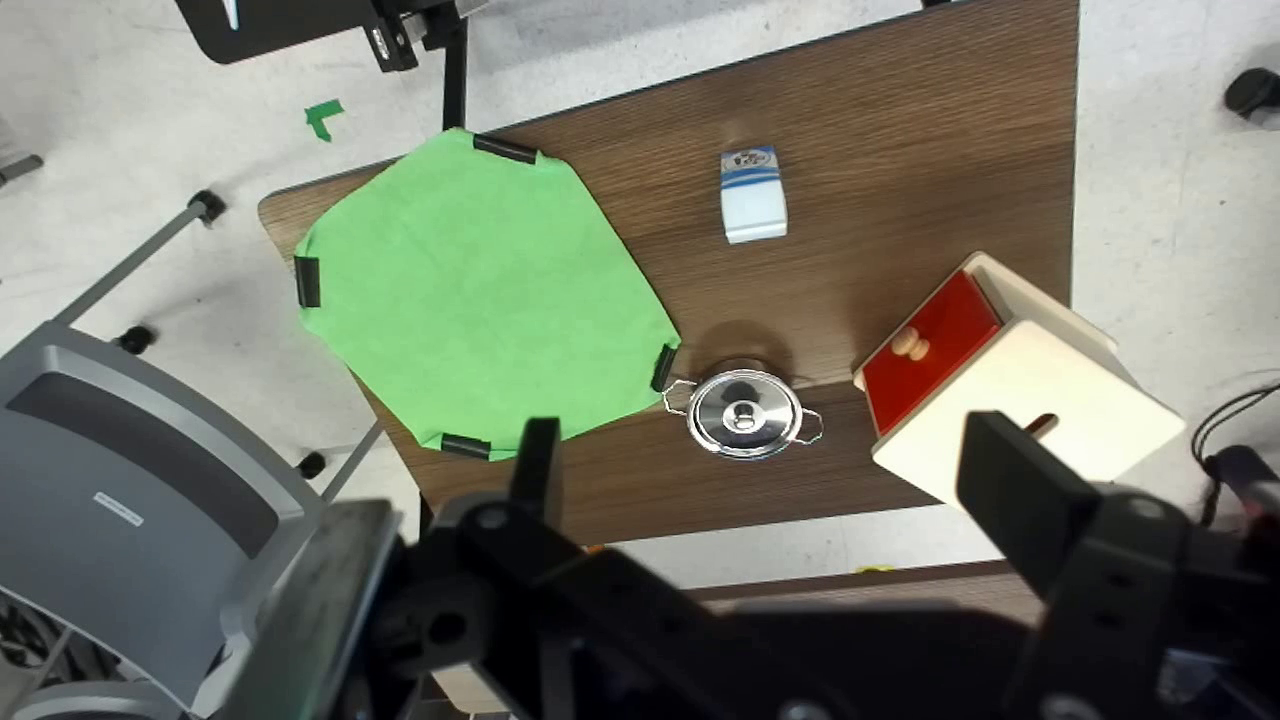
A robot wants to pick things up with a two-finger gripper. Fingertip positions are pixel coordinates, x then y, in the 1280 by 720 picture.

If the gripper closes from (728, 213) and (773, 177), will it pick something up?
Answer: No

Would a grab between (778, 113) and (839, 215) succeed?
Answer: No

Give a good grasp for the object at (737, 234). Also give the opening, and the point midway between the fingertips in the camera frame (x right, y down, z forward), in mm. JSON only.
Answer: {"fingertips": [[709, 206], [798, 189]], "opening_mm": 62, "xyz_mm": [79, -114, 512]}

